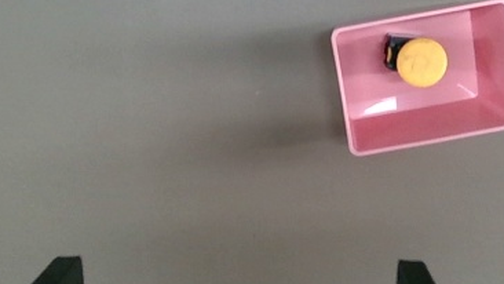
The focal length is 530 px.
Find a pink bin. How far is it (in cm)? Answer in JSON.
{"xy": [427, 137], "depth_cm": 44.9}
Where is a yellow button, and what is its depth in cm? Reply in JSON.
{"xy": [424, 64], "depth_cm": 41.5}
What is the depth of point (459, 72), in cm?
49.9
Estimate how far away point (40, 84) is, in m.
0.497
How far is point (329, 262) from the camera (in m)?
0.542
